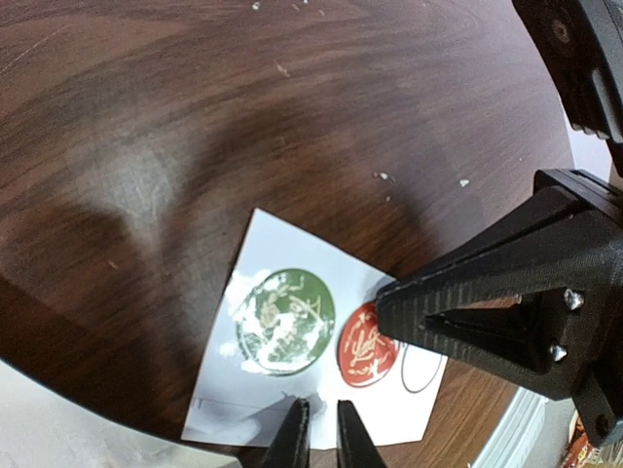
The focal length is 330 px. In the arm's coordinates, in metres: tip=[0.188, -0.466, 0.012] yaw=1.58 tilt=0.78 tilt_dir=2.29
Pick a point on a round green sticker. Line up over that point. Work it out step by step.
Round green sticker: pixel (284, 320)
Spot straight below the gripper: (312, 407)
Error right in the picture ≈ -0.011 m
Error up in the picture ≈ 0.030 m
Picture right, in the arm's axes = (cos(yaw), sin(yaw)) = (cos(1.58), sin(1.58)) = (-0.009, 1.000)
Picture up, in the arm's axes = (-sin(yaw), cos(yaw)) = (-1.000, -0.009)
Move = error right * picture right + error up * picture up = -0.011 * (-0.009, 1.000) + 0.030 * (-1.000, -0.009) = (-0.030, -0.011) m
Target = tip + move = (0.188, -0.466) + (-0.030, -0.011) = (0.158, -0.477) m
Length of the move = sqrt((-0.030)^2 + (-0.011)^2) = 0.032 m
Lined up before moving (within 0.02 m)? 0.032 >= 0.02, so no
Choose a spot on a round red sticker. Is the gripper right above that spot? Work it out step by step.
Round red sticker: pixel (362, 349)
Spot straight below the gripper: (312, 407)
Error right in the picture ≈ 0.020 m
Error up in the picture ≈ 0.017 m
Picture right, in the arm's axes = (cos(yaw), sin(yaw)) = (cos(1.58), sin(1.58)) = (-0.009, 1.000)
Picture up, in the arm's axes = (-sin(yaw), cos(yaw)) = (-1.000, -0.009)
Move = error right * picture right + error up * picture up = 0.020 * (-0.009, 1.000) + 0.017 * (-1.000, -0.009) = (-0.017, 0.020) m
Target = tip + move = (0.188, -0.466) + (-0.017, 0.020) = (0.171, -0.446) m
Length of the move = sqrt((-0.017)^2 + 0.020^2) = 0.026 m
Lined up (within 0.02 m)? 0.026 >= 0.02, so no
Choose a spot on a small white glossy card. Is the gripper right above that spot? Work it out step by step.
Small white glossy card: pixel (255, 249)
Spot straight below the gripper: (312, 407)
Error right in the picture ≈ -0.021 m
Error up in the picture ≈ 0.051 m
Picture right, in the arm's axes = (cos(yaw), sin(yaw)) = (cos(1.58), sin(1.58)) = (-0.009, 1.000)
Picture up, in the arm's axes = (-sin(yaw), cos(yaw)) = (-1.000, -0.009)
Move = error right * picture right + error up * picture up = -0.021 * (-0.009, 1.000) + 0.051 * (-1.000, -0.009) = (-0.051, -0.021) m
Target = tip + move = (0.188, -0.466) + (-0.051, -0.021) = (0.137, -0.487) m
Length of the move = sqrt((-0.051)^2 + (-0.021)^2) = 0.055 m
Lined up (within 0.02 m)? 0.055 >= 0.02, so no
